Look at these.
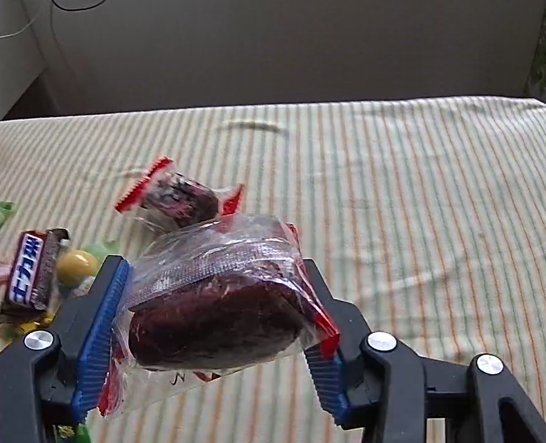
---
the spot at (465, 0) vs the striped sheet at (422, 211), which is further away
spot at (465, 0)

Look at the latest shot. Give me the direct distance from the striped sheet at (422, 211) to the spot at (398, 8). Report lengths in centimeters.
52.8

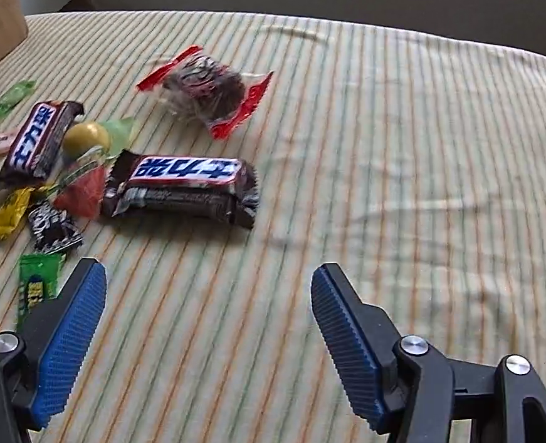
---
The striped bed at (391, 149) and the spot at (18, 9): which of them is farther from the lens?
spot at (18, 9)

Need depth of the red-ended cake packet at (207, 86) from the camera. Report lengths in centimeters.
20.9

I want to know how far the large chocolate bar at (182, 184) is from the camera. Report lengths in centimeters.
18.3

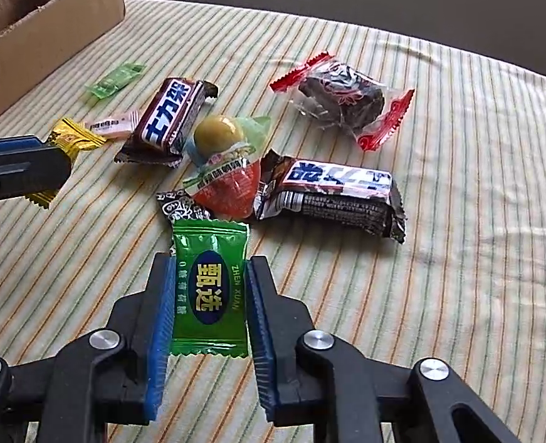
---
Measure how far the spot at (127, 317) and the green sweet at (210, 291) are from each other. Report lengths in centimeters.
3.3

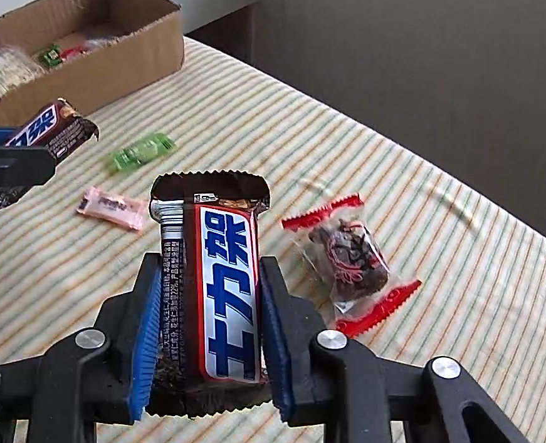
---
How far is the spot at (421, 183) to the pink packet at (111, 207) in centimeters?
23.0

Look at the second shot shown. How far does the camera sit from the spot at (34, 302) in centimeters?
15.6

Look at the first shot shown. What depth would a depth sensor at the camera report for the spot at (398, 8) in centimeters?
60.5

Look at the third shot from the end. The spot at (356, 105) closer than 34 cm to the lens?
yes

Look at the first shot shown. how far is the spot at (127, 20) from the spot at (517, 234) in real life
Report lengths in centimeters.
70.9

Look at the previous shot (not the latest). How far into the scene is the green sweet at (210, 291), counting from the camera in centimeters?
11.6

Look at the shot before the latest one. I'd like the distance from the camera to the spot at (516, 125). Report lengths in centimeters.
24.1

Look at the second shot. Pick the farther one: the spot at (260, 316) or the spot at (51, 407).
spot at (260, 316)

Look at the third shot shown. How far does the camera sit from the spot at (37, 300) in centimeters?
16.3

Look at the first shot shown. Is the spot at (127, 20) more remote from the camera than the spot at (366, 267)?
yes

